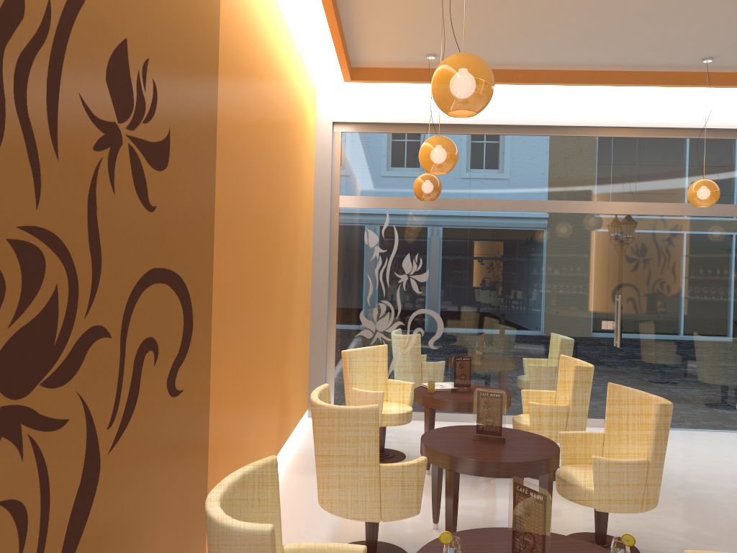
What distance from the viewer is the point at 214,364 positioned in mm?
3608

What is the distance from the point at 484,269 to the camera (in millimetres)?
7529

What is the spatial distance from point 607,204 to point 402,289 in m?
2.59

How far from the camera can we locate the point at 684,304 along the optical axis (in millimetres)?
7425

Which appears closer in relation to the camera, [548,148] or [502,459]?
[502,459]

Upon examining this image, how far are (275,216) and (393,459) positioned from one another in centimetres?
250

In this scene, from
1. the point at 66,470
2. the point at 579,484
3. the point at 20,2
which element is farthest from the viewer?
the point at 579,484

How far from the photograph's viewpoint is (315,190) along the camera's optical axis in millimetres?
7527

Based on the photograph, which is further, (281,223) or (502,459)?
(281,223)

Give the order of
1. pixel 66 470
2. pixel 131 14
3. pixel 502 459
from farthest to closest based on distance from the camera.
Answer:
pixel 502 459 → pixel 131 14 → pixel 66 470

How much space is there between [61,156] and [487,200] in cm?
608

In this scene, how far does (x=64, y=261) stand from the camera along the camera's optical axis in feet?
6.40

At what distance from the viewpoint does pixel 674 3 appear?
5.20 meters

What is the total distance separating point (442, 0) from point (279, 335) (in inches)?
123

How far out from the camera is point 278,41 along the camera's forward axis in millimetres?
5156

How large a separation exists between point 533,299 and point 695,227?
2042 mm

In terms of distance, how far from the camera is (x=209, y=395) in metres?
3.53

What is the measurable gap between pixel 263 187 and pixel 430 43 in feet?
8.61

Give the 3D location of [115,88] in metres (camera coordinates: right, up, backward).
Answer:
(-0.90, 0.67, -2.26)

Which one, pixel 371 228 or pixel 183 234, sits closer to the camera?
pixel 183 234

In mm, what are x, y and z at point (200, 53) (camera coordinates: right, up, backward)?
(-842, 1116, -3198)

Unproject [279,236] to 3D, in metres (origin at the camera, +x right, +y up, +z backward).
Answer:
(-0.76, 0.34, -5.46)

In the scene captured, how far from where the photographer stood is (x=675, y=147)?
24.3 ft
